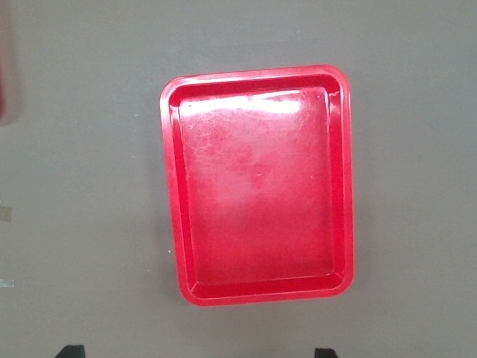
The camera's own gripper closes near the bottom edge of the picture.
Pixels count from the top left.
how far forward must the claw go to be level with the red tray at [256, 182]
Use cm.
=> approximately 42.8 centimetres
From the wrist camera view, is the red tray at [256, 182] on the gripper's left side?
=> no
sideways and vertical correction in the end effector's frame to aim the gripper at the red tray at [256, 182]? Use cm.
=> right by 5.5 centimetres and up by 5.9 centimetres
